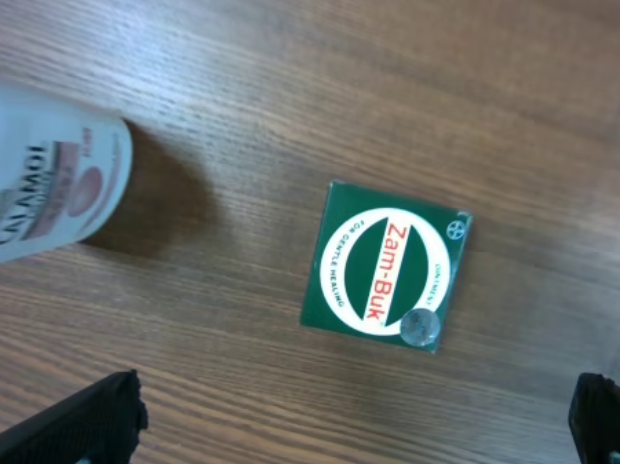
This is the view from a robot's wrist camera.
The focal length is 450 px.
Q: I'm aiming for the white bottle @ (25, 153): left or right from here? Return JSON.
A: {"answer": "left"}
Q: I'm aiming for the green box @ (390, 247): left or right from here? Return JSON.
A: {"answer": "right"}
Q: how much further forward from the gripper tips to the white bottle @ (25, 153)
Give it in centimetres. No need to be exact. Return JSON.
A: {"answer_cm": 5}
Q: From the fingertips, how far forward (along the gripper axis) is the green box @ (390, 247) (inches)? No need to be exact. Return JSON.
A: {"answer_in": 4}
